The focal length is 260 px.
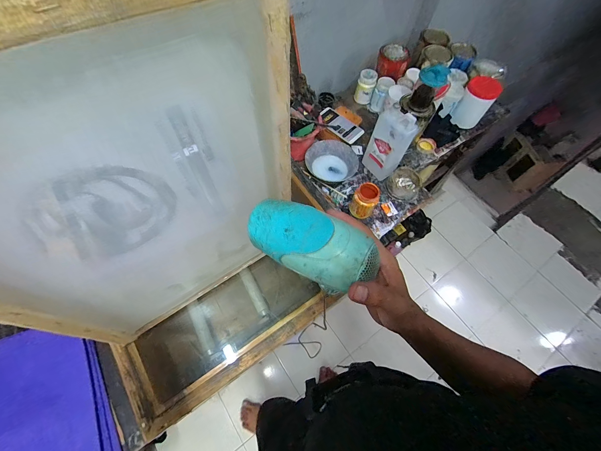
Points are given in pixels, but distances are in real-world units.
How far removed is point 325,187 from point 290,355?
0.923 meters

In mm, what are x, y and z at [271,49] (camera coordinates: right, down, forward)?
(-25, -150, 225)

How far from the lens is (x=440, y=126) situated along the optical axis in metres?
0.908

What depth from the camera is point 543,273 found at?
4.934 feet

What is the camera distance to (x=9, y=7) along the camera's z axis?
129 millimetres

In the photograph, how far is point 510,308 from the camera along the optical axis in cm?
143.8

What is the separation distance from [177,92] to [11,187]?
133mm

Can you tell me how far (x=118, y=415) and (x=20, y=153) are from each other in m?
0.607

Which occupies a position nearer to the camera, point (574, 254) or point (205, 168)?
point (205, 168)

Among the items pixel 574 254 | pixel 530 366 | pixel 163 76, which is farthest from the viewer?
pixel 574 254

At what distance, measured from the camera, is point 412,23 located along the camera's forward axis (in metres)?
1.079

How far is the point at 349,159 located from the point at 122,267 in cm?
68.4

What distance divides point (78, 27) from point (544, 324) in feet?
6.567

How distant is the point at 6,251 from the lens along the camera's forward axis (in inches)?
8.36

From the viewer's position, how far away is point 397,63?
2.961ft

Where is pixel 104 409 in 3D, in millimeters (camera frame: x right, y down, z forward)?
(-398, 374, 538)

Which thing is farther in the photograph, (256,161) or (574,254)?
(574,254)

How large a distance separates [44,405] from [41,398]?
0.016 metres

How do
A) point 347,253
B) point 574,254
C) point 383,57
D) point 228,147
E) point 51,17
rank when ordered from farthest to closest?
1. point 574,254
2. point 383,57
3. point 228,147
4. point 347,253
5. point 51,17

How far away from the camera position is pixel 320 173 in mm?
810

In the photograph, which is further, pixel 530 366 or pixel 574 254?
pixel 574 254

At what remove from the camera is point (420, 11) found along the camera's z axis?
1.044 metres

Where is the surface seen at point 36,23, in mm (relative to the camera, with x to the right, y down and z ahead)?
(-137, -105, 137)
